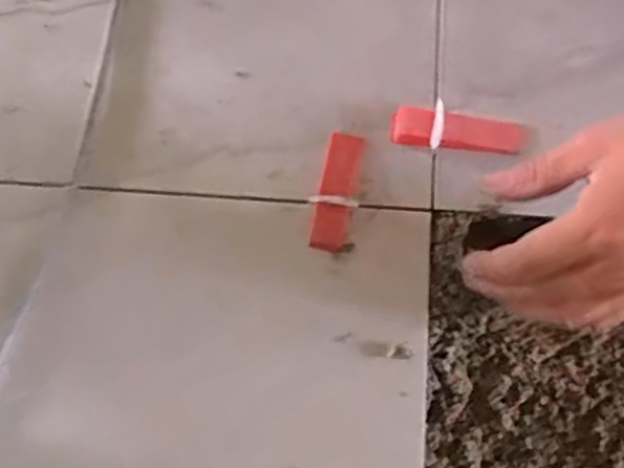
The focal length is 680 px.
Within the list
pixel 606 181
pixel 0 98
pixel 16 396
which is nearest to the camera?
pixel 606 181

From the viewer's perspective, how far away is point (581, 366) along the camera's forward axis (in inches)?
17.21

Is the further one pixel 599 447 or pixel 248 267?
pixel 599 447

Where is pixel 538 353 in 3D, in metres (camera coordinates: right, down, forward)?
(0.144, 0.076, 0.432)

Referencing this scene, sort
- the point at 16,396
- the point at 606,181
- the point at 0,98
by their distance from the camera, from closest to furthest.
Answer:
the point at 606,181 → the point at 16,396 → the point at 0,98

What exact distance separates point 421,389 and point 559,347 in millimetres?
101

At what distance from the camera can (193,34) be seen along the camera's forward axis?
438 millimetres

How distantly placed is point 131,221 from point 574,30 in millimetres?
313

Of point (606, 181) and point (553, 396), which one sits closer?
point (606, 181)

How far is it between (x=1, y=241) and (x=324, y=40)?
0.791ft

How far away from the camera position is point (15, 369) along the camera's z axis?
390 mm

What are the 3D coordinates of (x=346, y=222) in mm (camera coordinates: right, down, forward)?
(21, -7, 415)

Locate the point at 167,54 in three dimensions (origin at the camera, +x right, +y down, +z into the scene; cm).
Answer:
(-9.3, -11.6, 43.3)

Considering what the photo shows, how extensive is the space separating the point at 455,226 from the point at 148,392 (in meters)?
0.209

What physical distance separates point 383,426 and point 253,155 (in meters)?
0.183

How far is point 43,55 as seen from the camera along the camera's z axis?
0.435 m

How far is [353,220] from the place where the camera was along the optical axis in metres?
0.418

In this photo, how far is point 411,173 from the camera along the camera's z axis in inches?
16.75

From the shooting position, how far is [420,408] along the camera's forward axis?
0.396 m

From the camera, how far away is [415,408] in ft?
1.302

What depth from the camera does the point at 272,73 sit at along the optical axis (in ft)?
1.434

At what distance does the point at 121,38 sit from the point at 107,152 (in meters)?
0.077

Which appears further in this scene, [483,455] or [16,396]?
[483,455]
